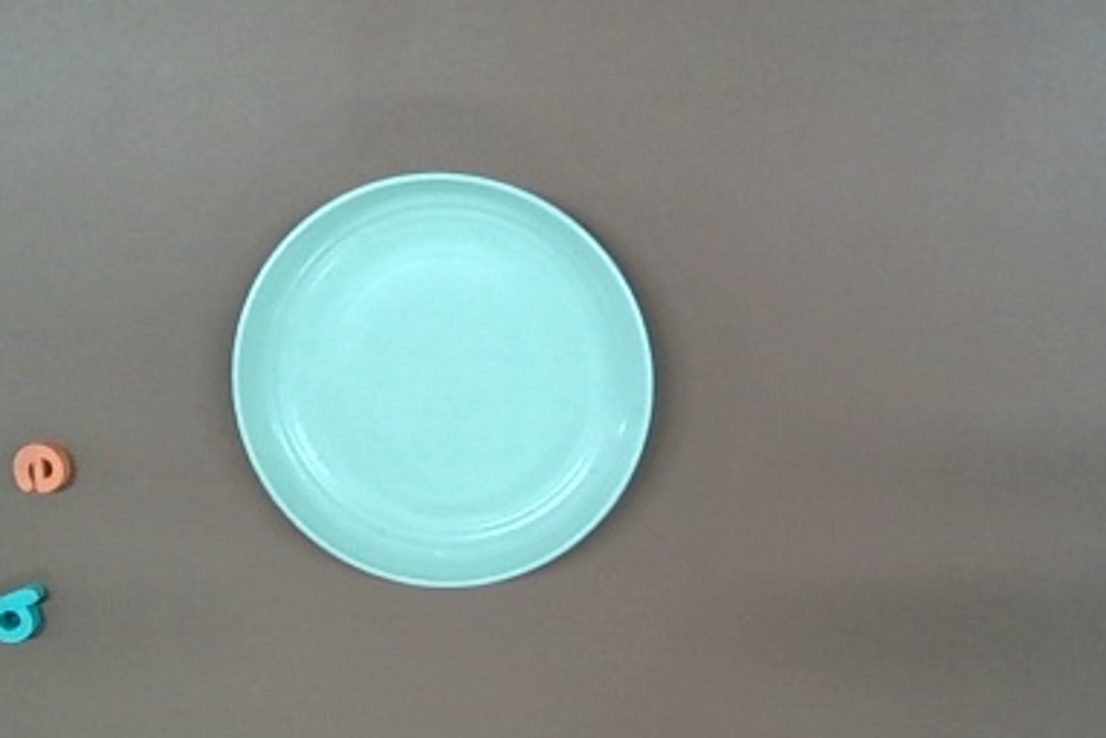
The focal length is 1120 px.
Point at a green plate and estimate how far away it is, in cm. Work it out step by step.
Pixel: (447, 380)
Edges: (233, 380), (655, 380)
Apparent size = 655 − 233 = 422 px
Real size ≈ 20.0 cm
Depth = focal length × real size ÷ apparent size = 1120 × 20.0 ÷ 422 = 53.1 cm
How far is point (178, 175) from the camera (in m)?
0.536
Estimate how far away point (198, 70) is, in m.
0.526
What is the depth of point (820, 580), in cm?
56.9
